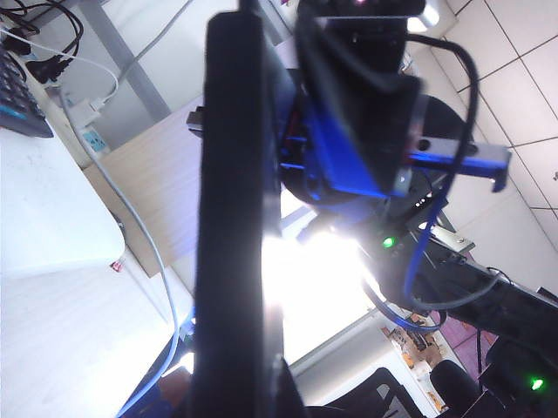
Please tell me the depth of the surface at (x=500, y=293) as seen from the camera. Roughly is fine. 0.33 m.
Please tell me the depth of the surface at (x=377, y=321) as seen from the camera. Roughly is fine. 2.90 m.
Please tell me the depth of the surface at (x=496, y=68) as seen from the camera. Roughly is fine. 2.66 m.
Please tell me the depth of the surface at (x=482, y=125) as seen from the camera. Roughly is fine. 3.09 m.
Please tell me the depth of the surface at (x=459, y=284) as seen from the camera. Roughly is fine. 0.31 m.
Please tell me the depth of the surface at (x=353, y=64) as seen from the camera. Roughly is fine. 0.16 m.
